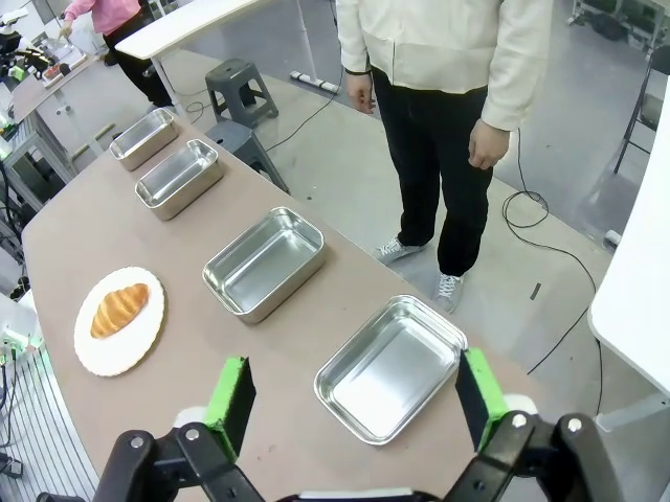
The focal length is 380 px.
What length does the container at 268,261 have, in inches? I'd say 7.5 inches.
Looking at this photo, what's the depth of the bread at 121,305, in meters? About 0.597 meters from the camera.
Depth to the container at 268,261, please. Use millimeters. The container at 268,261 sits about 636 millimeters away.
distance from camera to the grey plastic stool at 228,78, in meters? Somewhere near 1.975 meters.
